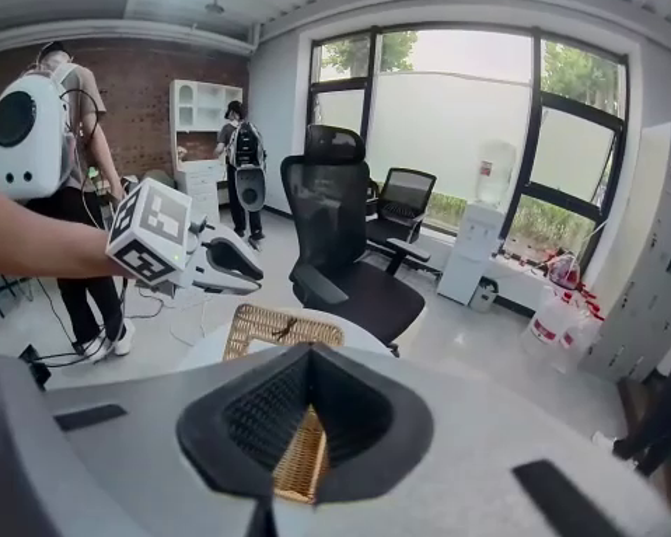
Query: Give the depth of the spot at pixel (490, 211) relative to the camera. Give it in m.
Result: 1.36 meters
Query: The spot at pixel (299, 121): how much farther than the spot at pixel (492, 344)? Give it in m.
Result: 0.99 meters
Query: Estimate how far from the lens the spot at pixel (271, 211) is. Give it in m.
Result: 3.25 meters
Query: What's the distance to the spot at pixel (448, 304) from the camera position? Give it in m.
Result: 1.79 meters
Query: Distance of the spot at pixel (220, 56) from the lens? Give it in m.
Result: 1.88 meters
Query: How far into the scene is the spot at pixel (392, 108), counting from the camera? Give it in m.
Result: 1.93 meters
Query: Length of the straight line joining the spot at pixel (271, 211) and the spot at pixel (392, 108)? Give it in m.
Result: 2.32 meters
